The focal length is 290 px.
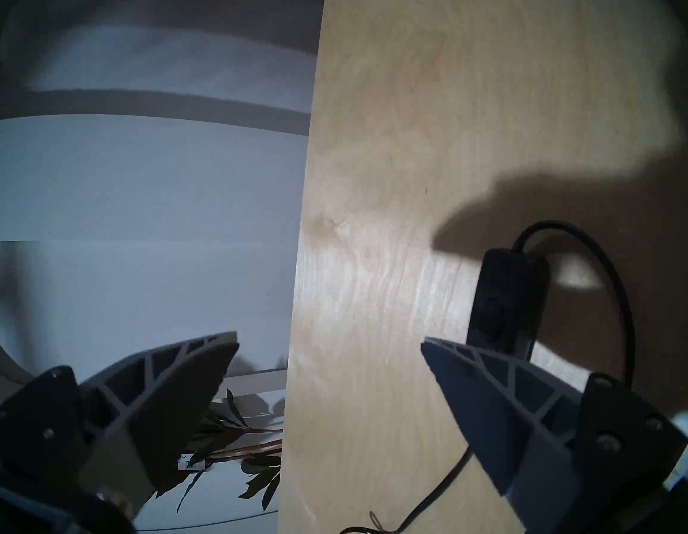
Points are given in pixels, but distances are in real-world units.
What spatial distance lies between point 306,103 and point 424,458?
62.70 inches

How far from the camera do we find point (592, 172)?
0.312 feet

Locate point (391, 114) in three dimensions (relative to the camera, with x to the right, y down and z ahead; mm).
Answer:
(35, -111, 203)

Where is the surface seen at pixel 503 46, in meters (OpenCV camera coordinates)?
(0.079, -0.106, 0.120)

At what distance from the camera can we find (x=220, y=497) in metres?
1.72

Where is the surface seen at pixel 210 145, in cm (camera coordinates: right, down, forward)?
(-55.4, -50.4, 112.1)

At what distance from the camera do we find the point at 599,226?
9.5 centimetres

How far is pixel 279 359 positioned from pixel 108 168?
1.28 meters

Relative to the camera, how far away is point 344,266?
0.899ft

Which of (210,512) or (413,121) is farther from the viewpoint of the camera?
(210,512)

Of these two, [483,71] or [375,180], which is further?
[375,180]

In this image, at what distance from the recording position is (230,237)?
4.141ft

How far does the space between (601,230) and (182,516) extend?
262.7cm

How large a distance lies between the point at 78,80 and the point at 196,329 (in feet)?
4.36

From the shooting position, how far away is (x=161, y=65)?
3.641ft

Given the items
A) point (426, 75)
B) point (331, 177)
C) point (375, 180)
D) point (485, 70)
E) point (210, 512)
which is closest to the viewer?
point (485, 70)

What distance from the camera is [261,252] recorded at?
147.2cm

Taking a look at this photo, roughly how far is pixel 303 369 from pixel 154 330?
1320 mm

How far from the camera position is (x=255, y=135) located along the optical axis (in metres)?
1.18

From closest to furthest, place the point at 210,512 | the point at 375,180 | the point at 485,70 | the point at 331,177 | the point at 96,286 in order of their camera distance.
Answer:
the point at 485,70, the point at 375,180, the point at 331,177, the point at 96,286, the point at 210,512

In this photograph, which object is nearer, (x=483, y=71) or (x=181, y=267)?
(x=483, y=71)

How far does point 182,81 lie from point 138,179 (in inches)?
21.09

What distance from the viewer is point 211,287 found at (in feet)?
4.61
